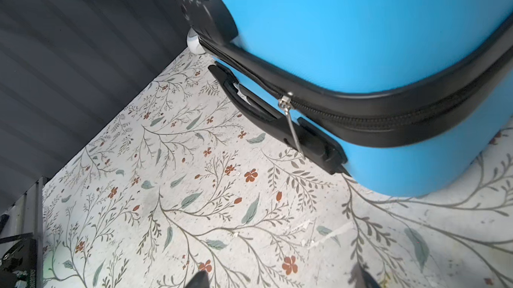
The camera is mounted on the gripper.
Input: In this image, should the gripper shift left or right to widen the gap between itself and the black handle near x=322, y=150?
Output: Left.
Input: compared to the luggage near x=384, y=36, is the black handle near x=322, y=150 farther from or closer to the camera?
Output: Farther.
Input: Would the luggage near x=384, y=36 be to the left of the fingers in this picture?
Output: No.
